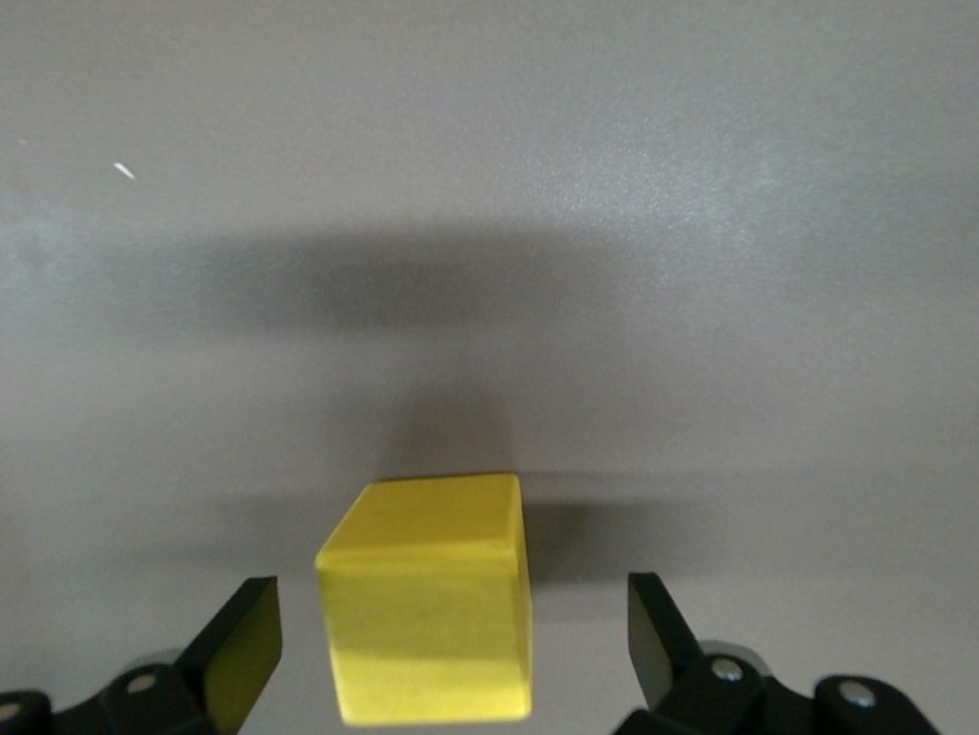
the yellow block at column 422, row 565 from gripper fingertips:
2 cm
